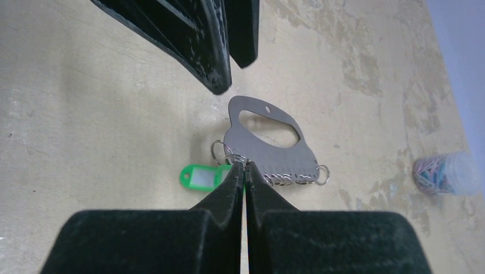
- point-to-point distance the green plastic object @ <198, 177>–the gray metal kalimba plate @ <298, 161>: 4.2 inches
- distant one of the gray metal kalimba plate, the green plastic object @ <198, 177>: The gray metal kalimba plate
